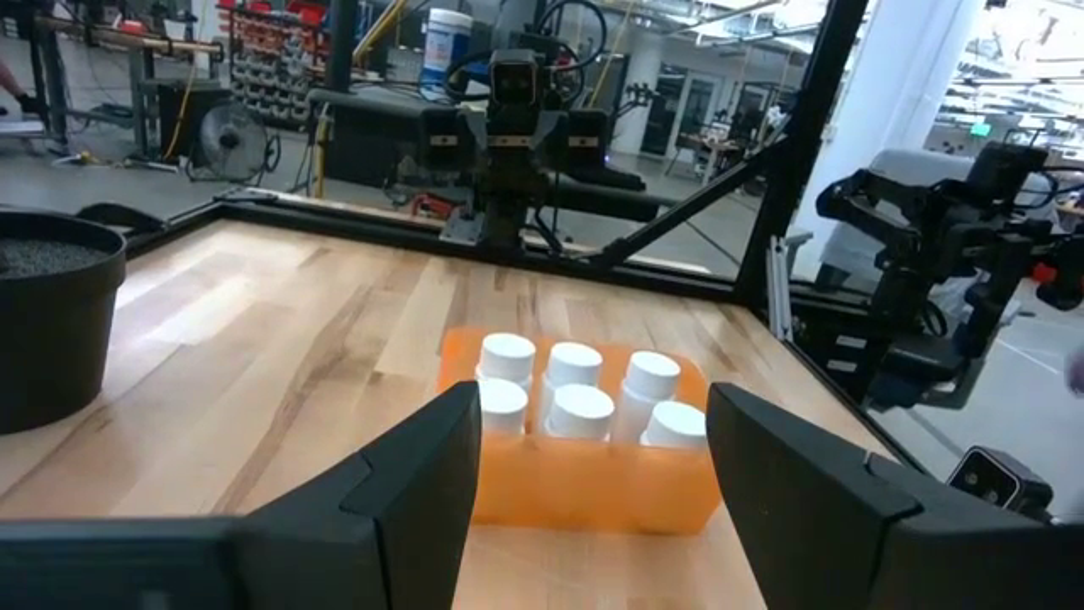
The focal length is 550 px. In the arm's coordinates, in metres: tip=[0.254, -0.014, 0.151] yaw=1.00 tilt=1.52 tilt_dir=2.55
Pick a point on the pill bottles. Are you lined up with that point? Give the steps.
Pill bottles: at (575, 360)
Going straight down, the gripper lands: below the picture
Offset right in the picture ≈ 0.033 m
Offset up in the picture ≈ 0.242 m
Picture right, in the arm's axes = (cos(yaw), sin(yaw)) = (cos(1.00), sin(1.00)) = (0.540, 0.841)
Picture up, in the arm's axes = (-sin(yaw), cos(yaw)) = (-0.841, 0.540)
Move = offset right · picture right + offset up · picture up = 0.033 · (0.540, 0.841) + 0.242 · (-0.841, 0.540) = (-0.186, 0.158) m
Target = tip + move = (0.254, -0.014) + (-0.186, 0.158) = (0.068, 0.144) m
Distance to move = √((-0.186)² + 0.158²) = 0.244 m
Lined up (within 0.02 m)? 0.244 ≥ 0.02, so no
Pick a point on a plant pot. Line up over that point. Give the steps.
Plant pot: at (51, 331)
Going straight down, the gripper lands: below the picture
Offset right in the picture ≈ -0.265 m
Offset up in the picture ≈ 0.178 m
Picture right, in the arm's axes = (cos(yaw), sin(yaw)) = (cos(1.00), sin(1.00)) = (0.540, 0.841)
Picture up, in the arm's axes = (-sin(yaw), cos(yaw)) = (-0.841, 0.540)
Move = offset right · picture right + offset up · picture up = -0.265 · (0.540, 0.841) + 0.178 · (-0.841, 0.540) = (-0.293, -0.127) m
Target = tip + move = (0.254, -0.014) + (-0.293, -0.127) = (-0.039, -0.141) m
Distance to move = √((-0.293)² + (-0.127)²) = 0.319 m
Lined up to begin with (within 0.02 m)? 0.319 ≥ 0.02, so no
